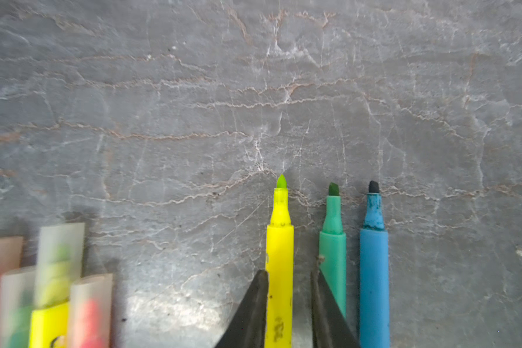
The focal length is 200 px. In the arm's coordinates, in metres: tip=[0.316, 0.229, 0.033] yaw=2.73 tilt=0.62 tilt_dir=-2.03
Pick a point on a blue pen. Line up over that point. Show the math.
Blue pen: at (375, 287)
Where the gripper would land: (285, 277)
Gap right in the picture ≈ 0.048 m
Gap up in the picture ≈ -0.007 m
Picture right, in the arm's axes = (cos(yaw), sin(yaw)) = (cos(2.73), sin(2.73)) = (-0.916, 0.400)
Picture up, in the arm's axes = (-sin(yaw), cos(yaw)) = (-0.400, -0.916)
Move = gap right × picture right + gap up × picture up = 0.048 × (-0.916, 0.400) + (-0.007) × (-0.400, -0.916) = (-0.041, 0.026) m
Target = tip + move = (0.316, 0.229) + (-0.041, 0.026) = (0.275, 0.255) m
Distance to move = √((-0.041)² + 0.026²) = 0.049 m
Lined up before the move (within 0.02 m)? 0.049 ≥ 0.02, so no
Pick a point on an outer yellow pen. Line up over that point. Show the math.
Outer yellow pen: at (279, 249)
Where the gripper would land: (285, 277)
Gap right in the picture ≈ -0.002 m
Gap up in the picture ≈ 0.013 m
Picture right, in the arm's axes = (cos(yaw), sin(yaw)) = (cos(2.73), sin(2.73)) = (-0.916, 0.400)
Picture up, in the arm's axes = (-sin(yaw), cos(yaw)) = (-0.400, -0.916)
Move = gap right × picture right + gap up × picture up = -0.002 × (-0.916, 0.400) + 0.013 × (-0.400, -0.916) = (-0.003, -0.013) m
Target = tip + move = (0.316, 0.229) + (-0.003, -0.013) = (0.313, 0.216) m
Distance to move = √((-0.003)² + (-0.013)²) = 0.013 m
Lined up before the move (within 0.02 m)? 0.013 < 0.02, so yes
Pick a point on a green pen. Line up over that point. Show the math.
Green pen: at (332, 235)
Where the gripper would land: (285, 277)
Gap right in the picture ≈ 0.026 m
Gap up in the picture ≈ 0.019 m
Picture right, in the arm's axes = (cos(yaw), sin(yaw)) = (cos(2.73), sin(2.73)) = (-0.916, 0.400)
Picture up, in the arm's axes = (-sin(yaw), cos(yaw)) = (-0.400, -0.916)
Move = gap right × picture right + gap up × picture up = 0.026 × (-0.916, 0.400) + 0.019 × (-0.400, -0.916) = (-0.031, -0.007) m
Target = tip + move = (0.316, 0.229) + (-0.031, -0.007) = (0.285, 0.222) m
Distance to move = √((-0.031)² + (-0.007)²) = 0.032 m
Lined up before the move (within 0.02 m)? 0.032 ≥ 0.02, so no
